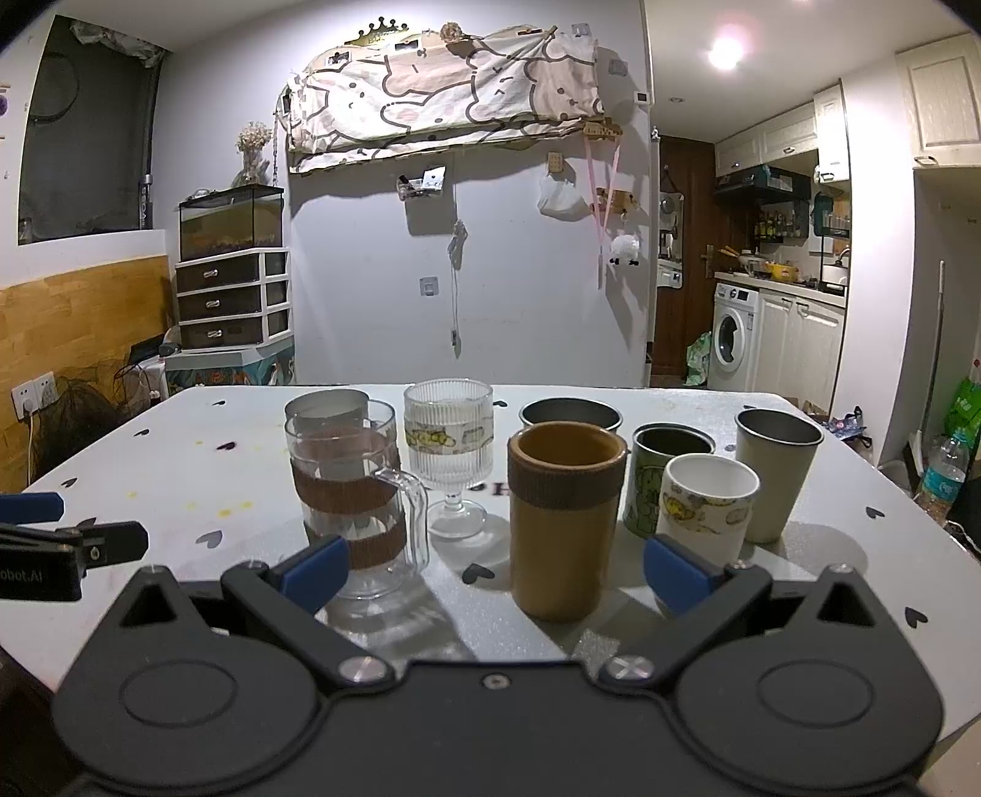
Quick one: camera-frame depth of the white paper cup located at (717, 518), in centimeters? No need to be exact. 24 centimeters.
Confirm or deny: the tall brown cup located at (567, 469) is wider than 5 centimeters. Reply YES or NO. YES.
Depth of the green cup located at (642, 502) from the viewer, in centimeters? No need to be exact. 36 centimeters.
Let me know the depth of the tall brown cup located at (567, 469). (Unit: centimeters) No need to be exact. 24 centimeters.
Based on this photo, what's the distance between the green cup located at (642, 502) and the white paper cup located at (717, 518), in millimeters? 123 millimeters.
